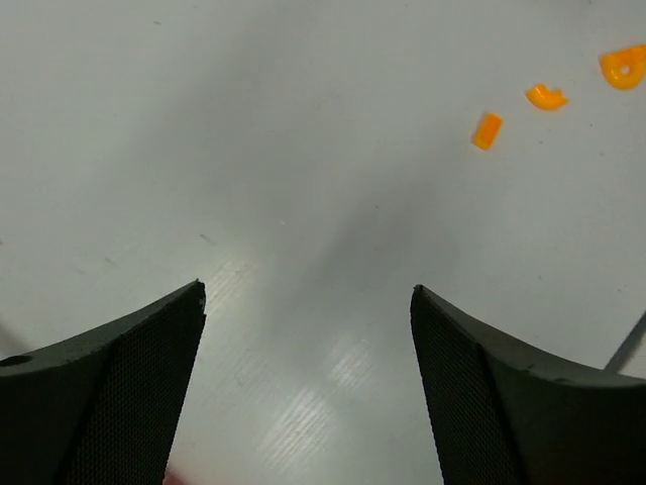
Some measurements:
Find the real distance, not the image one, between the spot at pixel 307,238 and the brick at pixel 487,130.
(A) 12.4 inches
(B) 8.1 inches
B
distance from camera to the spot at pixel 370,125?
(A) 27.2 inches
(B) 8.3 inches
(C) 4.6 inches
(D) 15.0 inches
D
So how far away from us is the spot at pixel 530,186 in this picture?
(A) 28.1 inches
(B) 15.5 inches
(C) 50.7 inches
B
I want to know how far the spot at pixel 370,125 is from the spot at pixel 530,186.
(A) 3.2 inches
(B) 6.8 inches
B
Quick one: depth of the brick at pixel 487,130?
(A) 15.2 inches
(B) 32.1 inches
A
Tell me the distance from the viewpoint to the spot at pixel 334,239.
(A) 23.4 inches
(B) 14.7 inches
B
